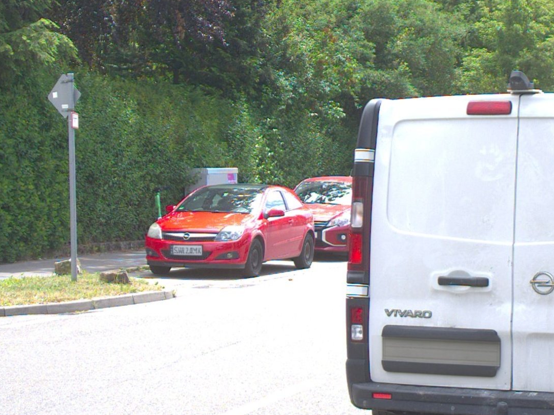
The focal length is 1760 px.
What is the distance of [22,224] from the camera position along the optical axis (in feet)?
91.8

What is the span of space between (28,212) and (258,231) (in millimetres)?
4048

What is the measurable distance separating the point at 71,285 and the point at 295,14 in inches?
892

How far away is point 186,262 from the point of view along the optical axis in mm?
26600

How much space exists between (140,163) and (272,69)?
9.23 meters

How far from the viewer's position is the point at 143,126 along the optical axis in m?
32.7

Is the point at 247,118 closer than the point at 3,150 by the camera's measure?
No

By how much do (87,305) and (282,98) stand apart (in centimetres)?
2039

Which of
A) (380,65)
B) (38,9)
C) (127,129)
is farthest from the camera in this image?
(380,65)

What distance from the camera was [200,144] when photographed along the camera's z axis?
35434 mm

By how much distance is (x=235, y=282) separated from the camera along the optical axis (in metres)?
26.1

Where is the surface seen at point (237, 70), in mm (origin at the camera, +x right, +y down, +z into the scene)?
(-899, -3117, 40151)

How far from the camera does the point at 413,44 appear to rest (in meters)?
45.6

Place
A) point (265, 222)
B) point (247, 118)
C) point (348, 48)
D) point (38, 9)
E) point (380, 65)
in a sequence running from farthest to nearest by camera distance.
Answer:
1. point (380, 65)
2. point (348, 48)
3. point (247, 118)
4. point (38, 9)
5. point (265, 222)

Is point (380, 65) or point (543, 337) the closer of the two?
point (543, 337)

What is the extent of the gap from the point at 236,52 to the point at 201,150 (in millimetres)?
5130

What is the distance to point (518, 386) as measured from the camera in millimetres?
8703

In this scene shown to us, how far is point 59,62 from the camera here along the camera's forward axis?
1081 inches

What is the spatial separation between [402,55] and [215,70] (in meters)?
7.59

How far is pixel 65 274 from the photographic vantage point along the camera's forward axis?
26.1 metres

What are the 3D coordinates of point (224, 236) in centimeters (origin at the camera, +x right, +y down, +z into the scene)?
(-78, 44, 2615)

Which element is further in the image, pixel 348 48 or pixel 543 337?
pixel 348 48

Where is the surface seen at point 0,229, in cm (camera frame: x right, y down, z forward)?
(-434, 35, 2758)
